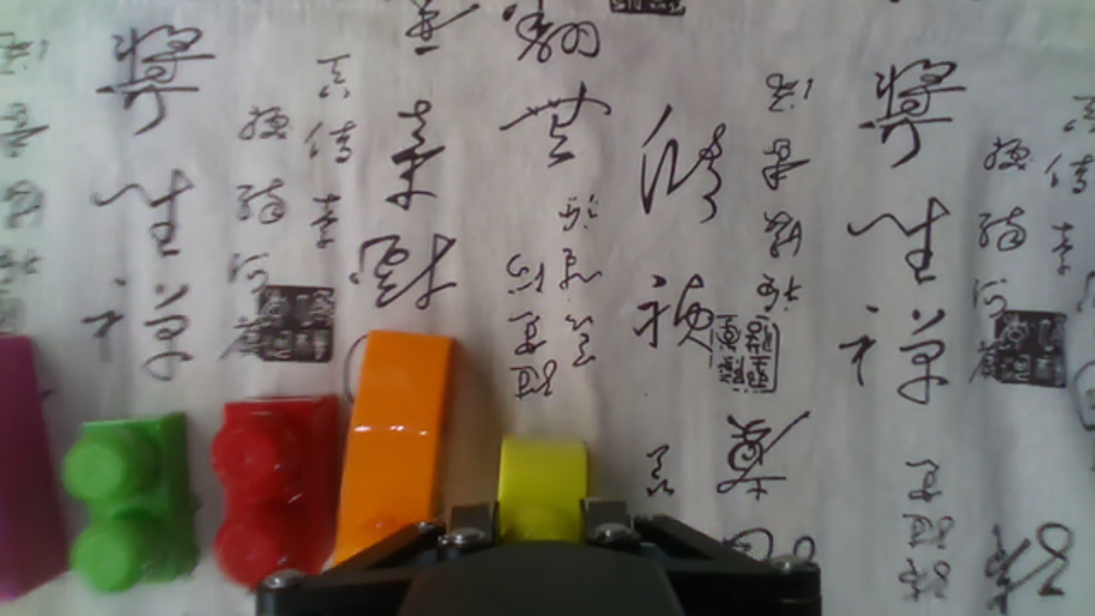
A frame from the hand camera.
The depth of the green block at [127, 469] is 272 mm.
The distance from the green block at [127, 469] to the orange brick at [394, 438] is 93 mm.
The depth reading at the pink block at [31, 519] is 286 mm.
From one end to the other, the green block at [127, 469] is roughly 57 mm.
